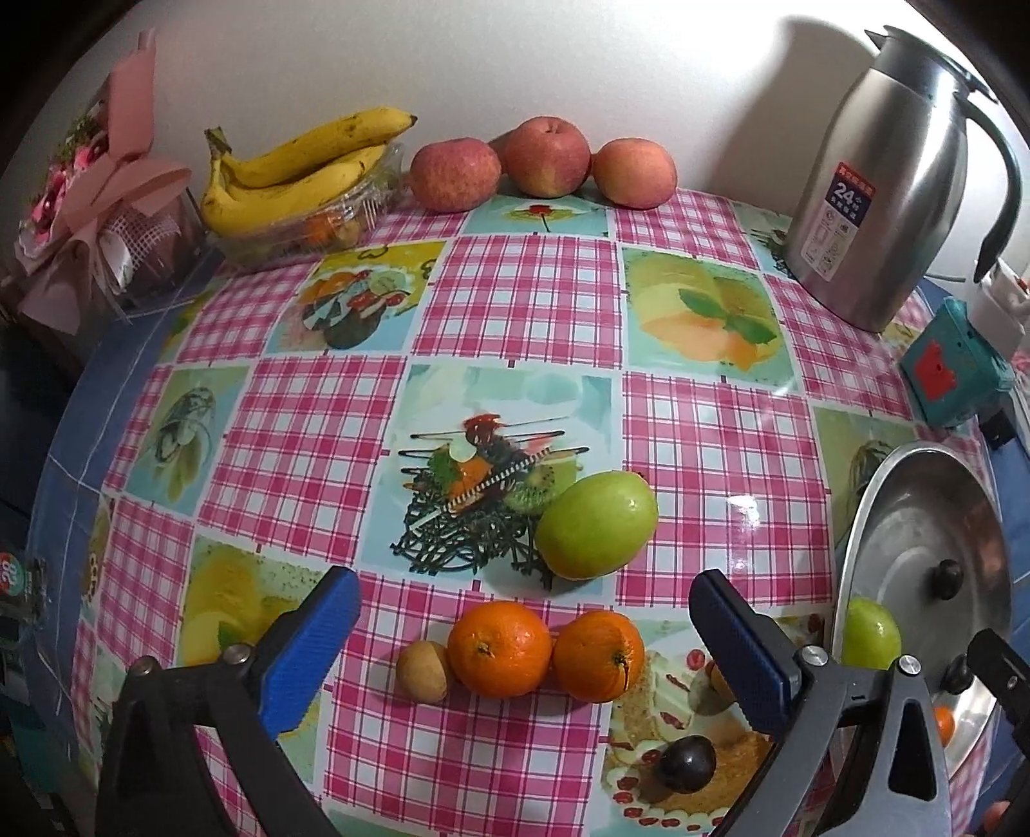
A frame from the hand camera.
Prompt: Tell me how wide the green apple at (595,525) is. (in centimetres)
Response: roughly 5.1 cm

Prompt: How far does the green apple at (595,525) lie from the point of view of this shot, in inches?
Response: 5.6 in, roughly.

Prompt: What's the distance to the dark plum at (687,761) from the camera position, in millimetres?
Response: The camera is 112 mm from the dark plum at (687,761).

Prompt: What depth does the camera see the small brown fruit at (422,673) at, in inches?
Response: About 5.3 in from the camera.

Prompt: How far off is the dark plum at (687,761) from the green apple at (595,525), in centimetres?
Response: I'd say 10.9 cm.

